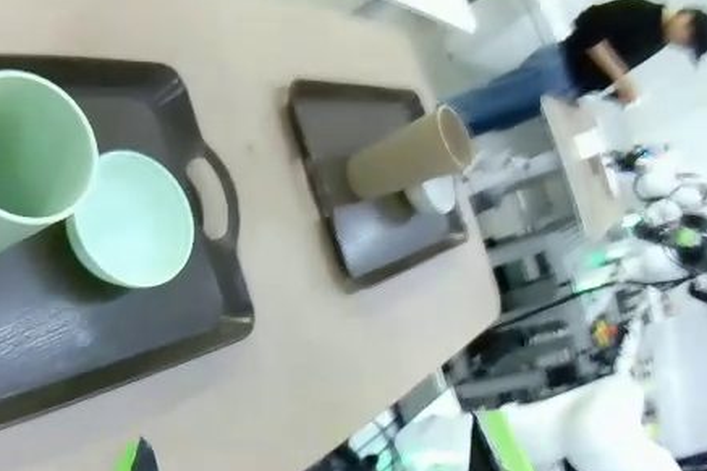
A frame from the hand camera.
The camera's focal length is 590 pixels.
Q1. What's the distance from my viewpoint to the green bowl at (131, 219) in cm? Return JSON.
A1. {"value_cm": 46.9}

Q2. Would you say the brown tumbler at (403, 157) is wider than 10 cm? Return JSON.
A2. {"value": false}

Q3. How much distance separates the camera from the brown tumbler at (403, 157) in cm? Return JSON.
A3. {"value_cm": 73.2}

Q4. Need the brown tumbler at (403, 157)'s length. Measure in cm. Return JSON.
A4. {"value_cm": 17.4}

